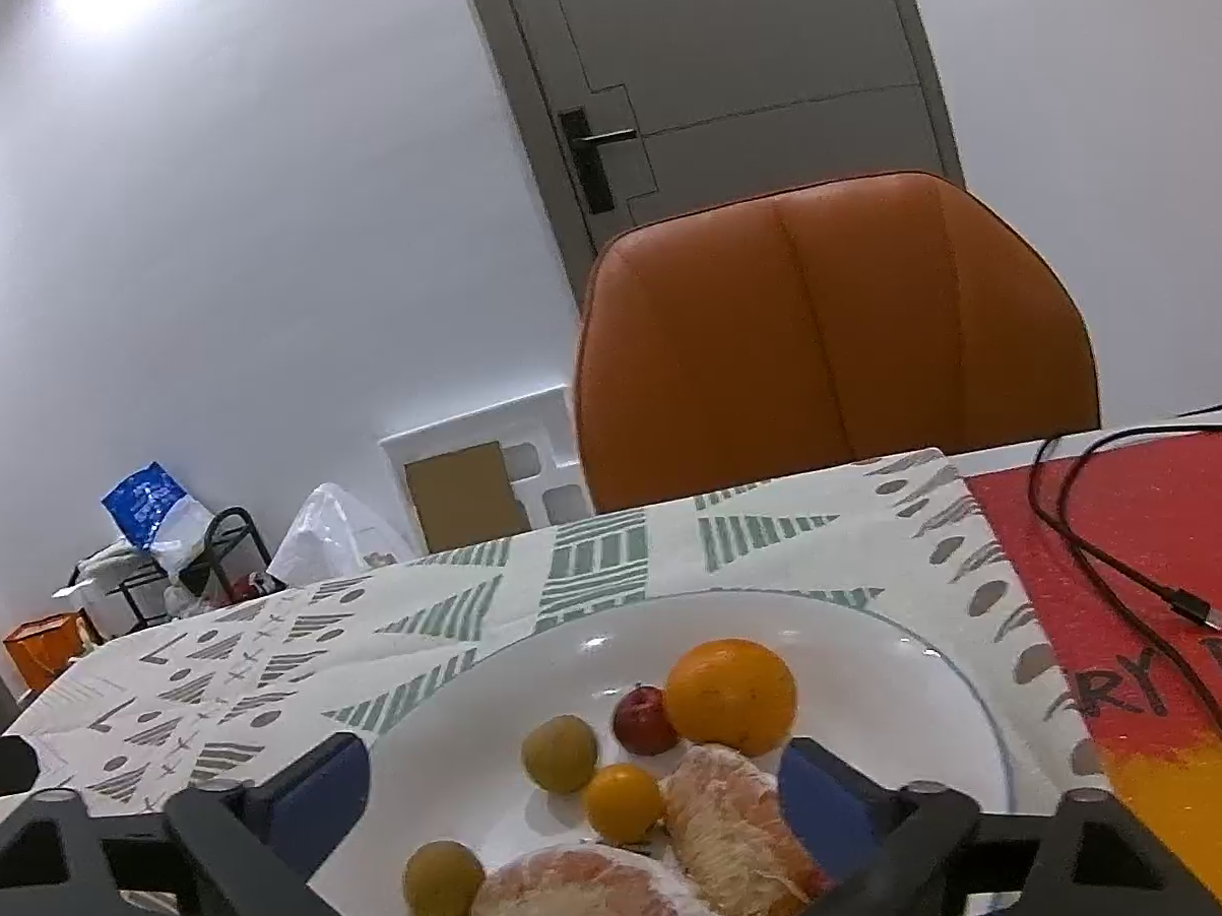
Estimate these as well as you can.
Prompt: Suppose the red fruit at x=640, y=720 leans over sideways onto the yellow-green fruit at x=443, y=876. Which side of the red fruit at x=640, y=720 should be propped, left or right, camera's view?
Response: Left.

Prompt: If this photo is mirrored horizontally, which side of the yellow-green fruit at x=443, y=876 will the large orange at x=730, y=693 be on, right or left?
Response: Left.

